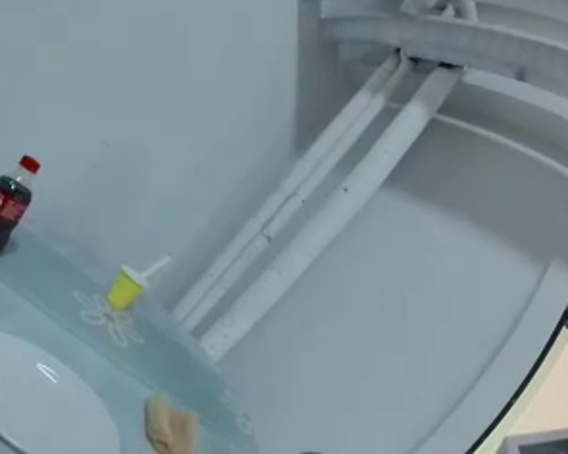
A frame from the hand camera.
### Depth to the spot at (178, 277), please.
117.5 cm

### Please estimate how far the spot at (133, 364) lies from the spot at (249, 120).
103.7 cm

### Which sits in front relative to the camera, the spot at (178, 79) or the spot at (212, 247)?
the spot at (178, 79)

